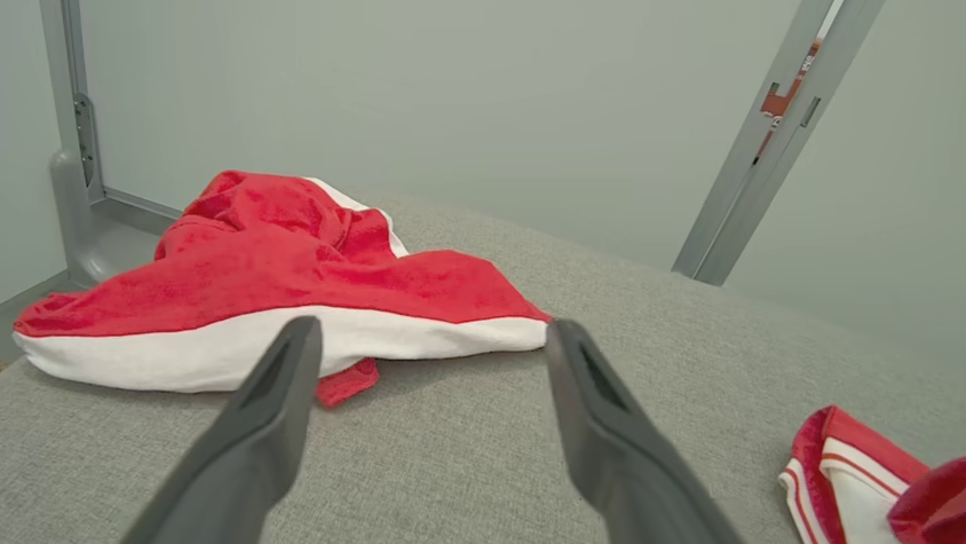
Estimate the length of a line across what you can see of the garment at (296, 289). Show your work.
Physical size ≈ 23.6 cm
Opposite edges: (119, 274), (541, 311)
Apparent size = √((541 − 119)² + (311 − 274)²) = 424 px
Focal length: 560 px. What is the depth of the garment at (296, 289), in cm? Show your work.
Distance from the camera = focal length × physical size ÷ apparent size = 560 × 23.6 ÷ 424 = 31.2 cm
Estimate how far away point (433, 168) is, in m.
0.83
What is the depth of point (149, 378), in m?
0.26
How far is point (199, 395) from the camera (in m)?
0.27
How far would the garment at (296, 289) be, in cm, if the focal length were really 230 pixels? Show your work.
Distance from the camera = focal length × physical size ÷ apparent size = 230 × 23.6 ÷ 424 = 12.8 cm
